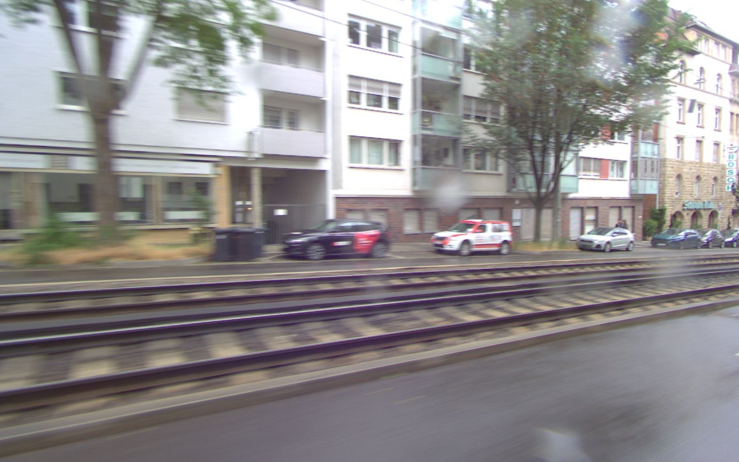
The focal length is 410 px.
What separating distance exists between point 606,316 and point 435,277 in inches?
189

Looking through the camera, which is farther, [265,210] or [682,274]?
[265,210]

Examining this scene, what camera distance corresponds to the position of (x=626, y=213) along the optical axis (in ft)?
112

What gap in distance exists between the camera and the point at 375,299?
24.0 feet

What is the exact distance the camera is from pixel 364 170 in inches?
817

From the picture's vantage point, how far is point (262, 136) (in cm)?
1748

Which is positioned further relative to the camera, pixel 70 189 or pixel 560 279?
pixel 70 189

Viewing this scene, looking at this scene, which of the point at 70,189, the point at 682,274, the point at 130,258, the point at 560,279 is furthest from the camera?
the point at 70,189

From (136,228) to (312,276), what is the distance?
7049mm

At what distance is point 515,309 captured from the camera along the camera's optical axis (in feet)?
23.7

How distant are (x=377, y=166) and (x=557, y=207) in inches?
449

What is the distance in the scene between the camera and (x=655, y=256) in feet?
58.4

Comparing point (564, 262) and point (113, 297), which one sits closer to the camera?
point (113, 297)

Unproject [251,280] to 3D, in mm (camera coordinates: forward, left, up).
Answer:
(8616, 2512, -1008)

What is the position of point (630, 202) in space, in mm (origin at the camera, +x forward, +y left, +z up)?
(34130, -21925, 2320)

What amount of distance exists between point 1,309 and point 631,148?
3888cm

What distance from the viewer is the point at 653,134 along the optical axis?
34.1 metres

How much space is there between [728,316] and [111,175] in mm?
14621

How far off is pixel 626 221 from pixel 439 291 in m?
28.2

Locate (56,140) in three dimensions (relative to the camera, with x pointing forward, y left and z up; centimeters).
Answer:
(1403, 1083, 299)

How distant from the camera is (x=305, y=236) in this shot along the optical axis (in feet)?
46.9

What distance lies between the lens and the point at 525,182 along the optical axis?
72.6ft

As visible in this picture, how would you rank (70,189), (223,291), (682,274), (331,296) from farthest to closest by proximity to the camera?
(70,189) → (682,274) → (223,291) → (331,296)
